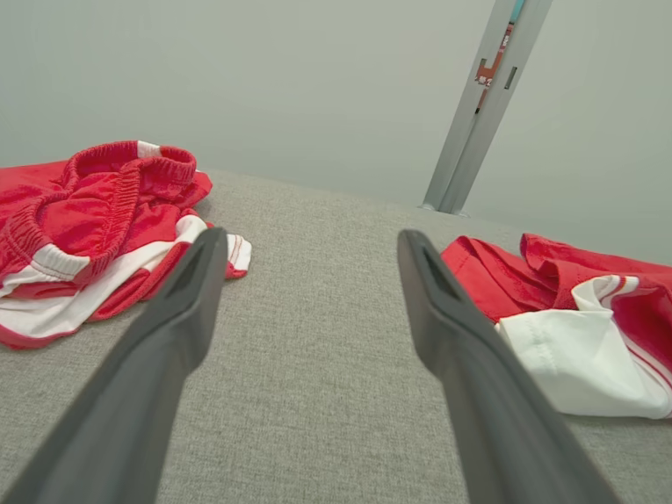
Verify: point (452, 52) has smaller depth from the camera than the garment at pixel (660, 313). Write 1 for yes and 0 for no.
0
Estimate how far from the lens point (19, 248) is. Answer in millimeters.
205 mm
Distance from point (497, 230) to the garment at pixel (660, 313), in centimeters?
19.9 cm
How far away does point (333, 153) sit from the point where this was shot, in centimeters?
73.5 cm
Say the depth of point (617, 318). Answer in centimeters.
28.8 cm
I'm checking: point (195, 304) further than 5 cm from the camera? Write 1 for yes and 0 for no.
1
